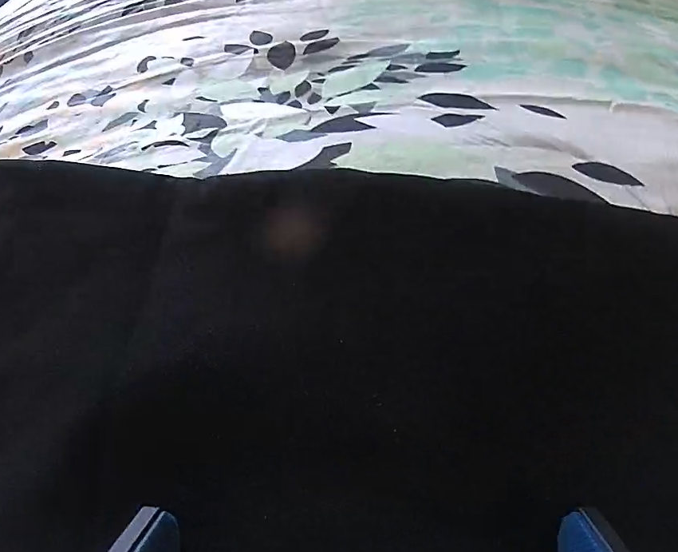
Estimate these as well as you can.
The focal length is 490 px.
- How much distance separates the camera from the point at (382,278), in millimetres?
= 144
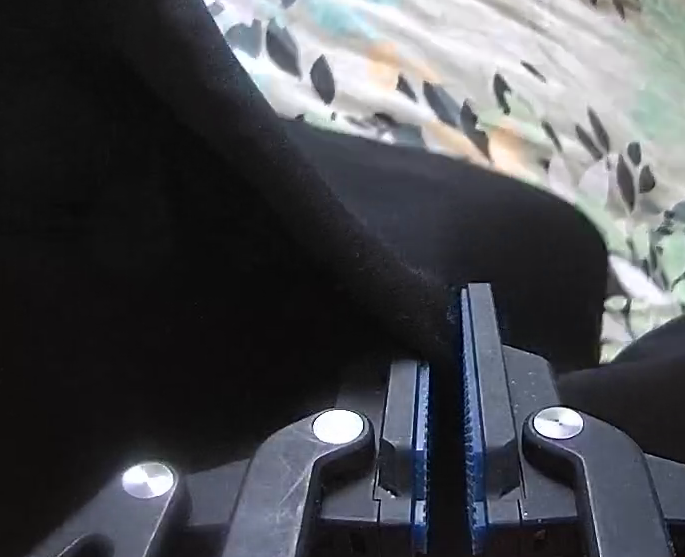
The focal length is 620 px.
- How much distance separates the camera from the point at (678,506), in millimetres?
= 67
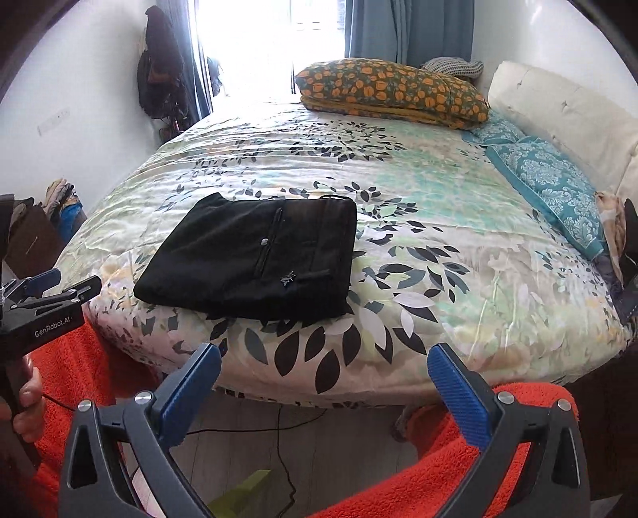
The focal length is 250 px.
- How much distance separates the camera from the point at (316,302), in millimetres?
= 280
